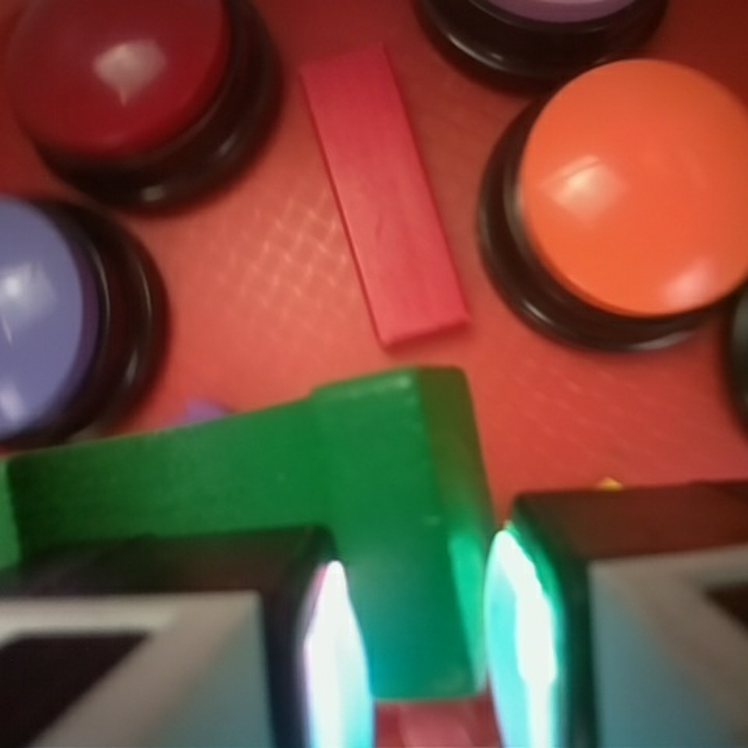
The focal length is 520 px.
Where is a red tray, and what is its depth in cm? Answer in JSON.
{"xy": [270, 320], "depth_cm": 16.7}
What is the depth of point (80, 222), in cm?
14.9
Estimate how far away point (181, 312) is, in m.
0.17
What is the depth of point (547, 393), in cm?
16.8
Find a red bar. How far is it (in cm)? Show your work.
Location: (395, 232)
Edge pixels: (342, 56), (425, 333)
Apparent size = sqrt((425 - 342)^2 + (333 - 56)^2) = 289 px
Actual size ≈ 9.1 cm
Depth = focal length * actual size / apparent size = 520 * 9.1 / 289 = 16.4 cm
